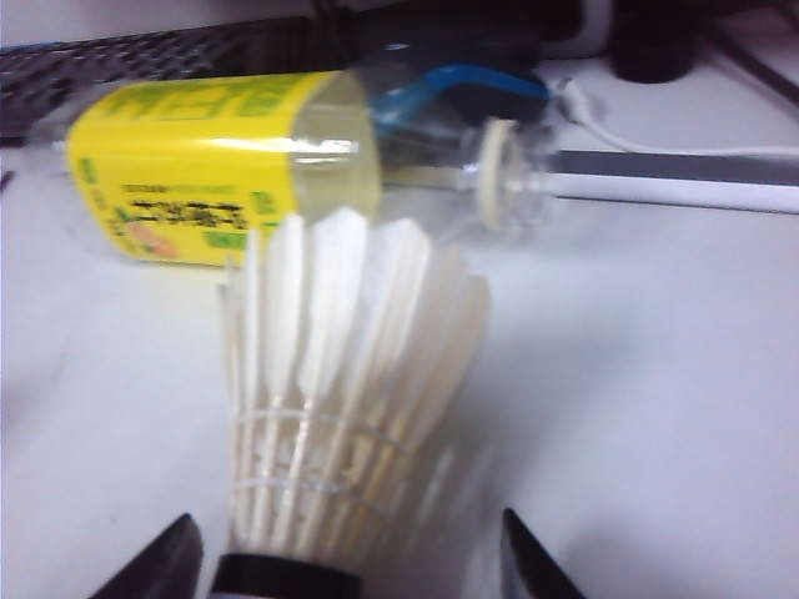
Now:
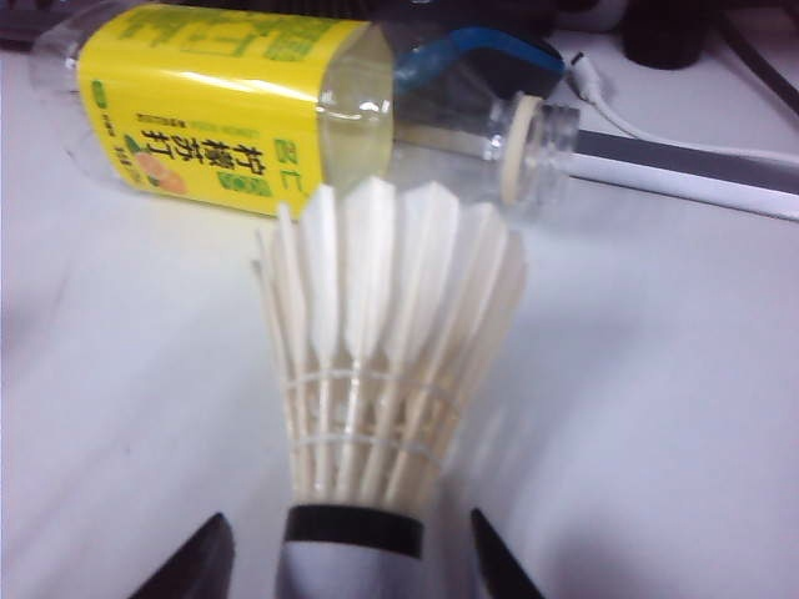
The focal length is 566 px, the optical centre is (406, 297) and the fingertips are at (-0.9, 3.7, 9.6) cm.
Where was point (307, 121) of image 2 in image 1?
[281, 171]
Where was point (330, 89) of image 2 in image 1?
[299, 137]
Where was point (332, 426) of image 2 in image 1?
[275, 468]
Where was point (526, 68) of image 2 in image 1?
[506, 97]
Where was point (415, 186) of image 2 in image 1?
[384, 222]
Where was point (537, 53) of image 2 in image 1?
[518, 82]
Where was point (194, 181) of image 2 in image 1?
[182, 244]
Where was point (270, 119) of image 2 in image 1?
[246, 173]
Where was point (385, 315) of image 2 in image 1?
[342, 351]
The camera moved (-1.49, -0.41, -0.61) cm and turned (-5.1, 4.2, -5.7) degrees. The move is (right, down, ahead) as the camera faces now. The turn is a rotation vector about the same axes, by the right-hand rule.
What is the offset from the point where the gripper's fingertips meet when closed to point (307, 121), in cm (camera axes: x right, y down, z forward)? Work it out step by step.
In image 1: (281, 171)
Lens distortion: small
With the camera's turn undone = (281, 171) rotated by (5.1, -4.2, 5.7) degrees = (249, 99)
Disparity in x = 249 - 307 = -58 px
Pixels from centre = 249 - 406 = -157 px
Depth = (focal length × move right - pixels from centre × move ahead) / disparity = (566 × (-1.49) - (-157) × (-0.61)) / (-58) = (-843.34 - 95.77) / (-58) = -939.11 / (-58) = 16.2 cm
Right of the camera = (x - centre x) × depth / focal length = (307 - 406) × 16.2 / 566 = -2.8 cm
Down from the camera = (y - centre y) × depth / focal length = (121 - 297) × 16.2 / 566 = -5.0 cm
From the fingertips = (right, down, depth) - fingertips = (-2.8, -5.0, 16.2) - (-0.9, 3.7, 9.6) = (-1.9, -8.7, 6.6) cm
Would closing now pinch that exact spot? no
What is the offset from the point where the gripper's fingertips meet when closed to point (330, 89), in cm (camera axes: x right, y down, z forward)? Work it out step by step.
In image 1: (299, 137)
Lens distortion: small
With the camera's turn undone = (299, 137) rotated by (5.1, -4.2, 5.7) degrees = (271, 65)
Disparity in x = 271 - 330 = -59 px
Pixels from centre = 271 - 406 = -135 px
Depth = (focal length × move right - pixels from centre × move ahead) / disparity = (566 × (-1.49) - (-135) × (-0.61)) / (-59) = (-843.34 - 82.35) / (-59) = -925.69 / (-59) = 15.7 cm
Right of the camera = (x - centre x) × depth / focal length = (330 - 406) × 15.7 / 566 = -2.1 cm
Down from the camera = (y - centre y) × depth / focal length = (89 - 297) × 15.7 / 566 = -5.8 cm
From the fingertips = (right, down, depth) - fingertips = (-2.1, -5.8, 15.7) - (-0.9, 3.7, 9.6) = (-1.2, -9.5, 6.1) cm
Would closing now pinch that exact spot? no
